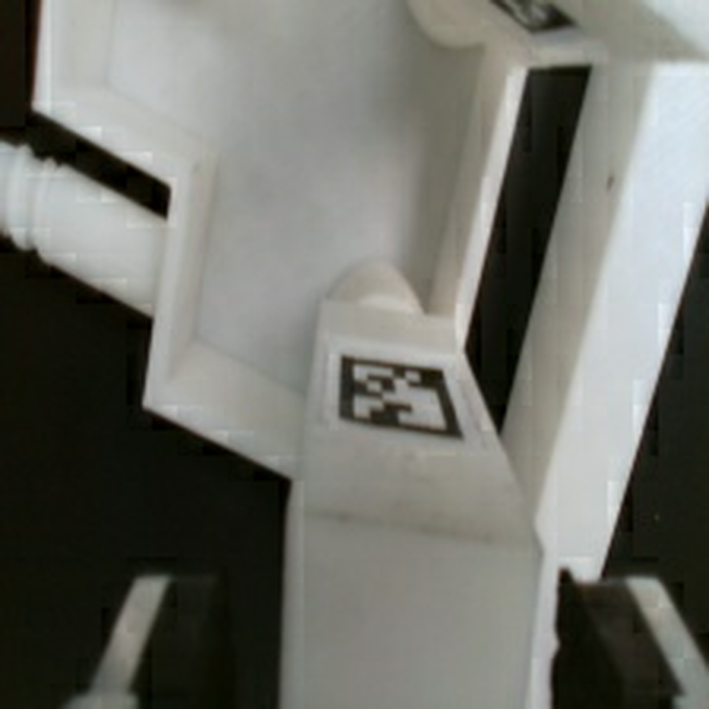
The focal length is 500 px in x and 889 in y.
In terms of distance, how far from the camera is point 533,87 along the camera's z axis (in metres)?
0.139

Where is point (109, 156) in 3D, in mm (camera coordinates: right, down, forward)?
(-68, -30, 137)

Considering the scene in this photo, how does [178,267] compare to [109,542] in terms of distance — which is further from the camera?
[109,542]

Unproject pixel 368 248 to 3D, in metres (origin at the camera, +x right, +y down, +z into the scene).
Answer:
(0.003, -0.016, 0.144)

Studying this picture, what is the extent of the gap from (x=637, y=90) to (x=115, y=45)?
0.131 m

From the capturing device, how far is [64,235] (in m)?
0.124

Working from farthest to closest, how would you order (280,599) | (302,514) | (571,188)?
(280,599) → (571,188) → (302,514)

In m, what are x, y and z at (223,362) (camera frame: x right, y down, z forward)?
(-0.039, 0.002, 0.143)

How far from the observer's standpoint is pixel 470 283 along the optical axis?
119 millimetres

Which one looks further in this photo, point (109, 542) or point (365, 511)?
point (109, 542)

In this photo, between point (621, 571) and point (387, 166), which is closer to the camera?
point (387, 166)

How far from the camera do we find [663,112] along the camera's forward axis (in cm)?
11.4

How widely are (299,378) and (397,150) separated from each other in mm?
47

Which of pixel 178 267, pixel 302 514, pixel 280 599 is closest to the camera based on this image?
pixel 302 514

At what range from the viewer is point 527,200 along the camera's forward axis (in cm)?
14.4

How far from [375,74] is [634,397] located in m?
0.081

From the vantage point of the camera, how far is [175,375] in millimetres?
128

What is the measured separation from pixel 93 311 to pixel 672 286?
15.3 centimetres

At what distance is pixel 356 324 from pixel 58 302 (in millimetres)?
92

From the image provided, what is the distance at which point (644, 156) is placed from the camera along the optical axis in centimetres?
11.6

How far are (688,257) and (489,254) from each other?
1.91 inches

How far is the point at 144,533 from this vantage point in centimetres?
15.6

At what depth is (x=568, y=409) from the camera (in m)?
0.124
